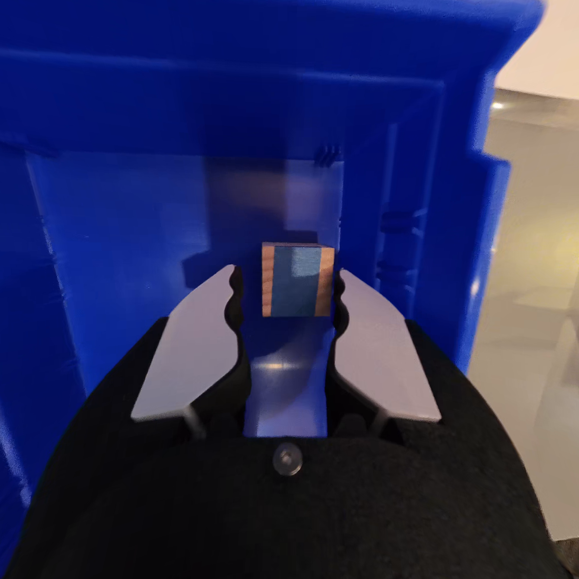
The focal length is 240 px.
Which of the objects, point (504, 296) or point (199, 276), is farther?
point (504, 296)

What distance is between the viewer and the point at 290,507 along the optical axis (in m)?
0.04

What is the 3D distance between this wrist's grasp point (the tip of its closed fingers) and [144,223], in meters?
0.10

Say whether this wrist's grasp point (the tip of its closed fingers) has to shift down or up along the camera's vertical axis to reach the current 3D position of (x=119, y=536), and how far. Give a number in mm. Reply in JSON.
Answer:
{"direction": "down", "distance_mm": 50}

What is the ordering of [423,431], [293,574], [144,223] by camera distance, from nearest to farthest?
1. [293,574]
2. [423,431]
3. [144,223]

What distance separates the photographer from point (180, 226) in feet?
0.51

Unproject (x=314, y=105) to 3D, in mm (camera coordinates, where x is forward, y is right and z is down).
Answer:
(95, 10, -72)

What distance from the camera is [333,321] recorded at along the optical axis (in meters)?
0.11

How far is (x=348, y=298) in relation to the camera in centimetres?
10.1

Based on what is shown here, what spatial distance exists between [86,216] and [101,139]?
4.9 cm

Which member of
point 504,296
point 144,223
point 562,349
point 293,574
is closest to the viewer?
point 293,574

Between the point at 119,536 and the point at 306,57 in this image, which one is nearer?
the point at 119,536

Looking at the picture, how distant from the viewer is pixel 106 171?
143mm

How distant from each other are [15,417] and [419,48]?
23.7 cm

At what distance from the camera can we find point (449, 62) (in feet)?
0.23

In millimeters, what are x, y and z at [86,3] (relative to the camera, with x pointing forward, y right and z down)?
(56, -47, -66)

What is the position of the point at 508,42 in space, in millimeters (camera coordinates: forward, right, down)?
(63, 56, -64)

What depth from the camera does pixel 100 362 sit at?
0.566 feet

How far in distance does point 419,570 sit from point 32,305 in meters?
0.20

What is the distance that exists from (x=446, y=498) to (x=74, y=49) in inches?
5.52

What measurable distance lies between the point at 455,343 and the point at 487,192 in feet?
0.16

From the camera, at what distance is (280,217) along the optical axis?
160 mm

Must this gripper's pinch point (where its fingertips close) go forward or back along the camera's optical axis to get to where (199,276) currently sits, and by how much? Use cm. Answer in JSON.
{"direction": "forward", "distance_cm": 2.1}

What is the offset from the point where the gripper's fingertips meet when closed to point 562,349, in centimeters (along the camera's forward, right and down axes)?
(11.2, 28.7, 7.3)

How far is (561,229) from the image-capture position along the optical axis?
7.35 inches

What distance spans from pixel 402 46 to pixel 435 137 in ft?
0.10

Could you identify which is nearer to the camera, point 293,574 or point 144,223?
point 293,574
